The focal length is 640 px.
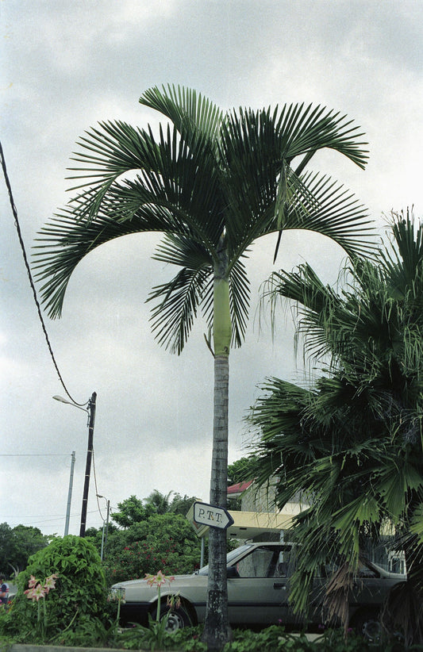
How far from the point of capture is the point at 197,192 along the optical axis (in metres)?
8.79

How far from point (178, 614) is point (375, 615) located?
2.73 meters

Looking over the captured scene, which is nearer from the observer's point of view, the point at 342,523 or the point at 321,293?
the point at 342,523

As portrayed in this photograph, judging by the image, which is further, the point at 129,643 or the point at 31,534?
the point at 31,534

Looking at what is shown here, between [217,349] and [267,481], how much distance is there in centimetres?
191

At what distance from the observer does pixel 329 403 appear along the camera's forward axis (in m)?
7.42

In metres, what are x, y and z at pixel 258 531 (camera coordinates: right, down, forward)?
(1.29, 5.65, 17.70)

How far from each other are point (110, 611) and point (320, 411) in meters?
4.15

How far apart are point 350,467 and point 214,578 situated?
7.28 ft

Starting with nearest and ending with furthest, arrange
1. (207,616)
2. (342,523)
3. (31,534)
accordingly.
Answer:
(342,523)
(207,616)
(31,534)

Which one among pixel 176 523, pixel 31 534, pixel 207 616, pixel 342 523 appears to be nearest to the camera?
pixel 342 523

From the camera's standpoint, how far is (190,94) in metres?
9.82

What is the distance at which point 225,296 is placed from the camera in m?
8.95

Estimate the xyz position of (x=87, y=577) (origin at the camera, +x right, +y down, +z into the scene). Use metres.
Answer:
(-1.67, 3.39, 8.70)

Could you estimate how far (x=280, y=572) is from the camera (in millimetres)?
9367

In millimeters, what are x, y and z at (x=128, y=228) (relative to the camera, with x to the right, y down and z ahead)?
(-1194, -1405, 9242)

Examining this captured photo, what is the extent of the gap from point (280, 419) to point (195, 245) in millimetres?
3330

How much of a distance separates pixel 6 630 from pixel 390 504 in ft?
17.6

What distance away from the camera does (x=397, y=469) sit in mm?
6777

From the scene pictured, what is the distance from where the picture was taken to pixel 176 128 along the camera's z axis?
933 cm

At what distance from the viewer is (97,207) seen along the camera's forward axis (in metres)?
7.96

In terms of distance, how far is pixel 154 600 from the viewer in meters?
8.91

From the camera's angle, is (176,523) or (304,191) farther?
(176,523)
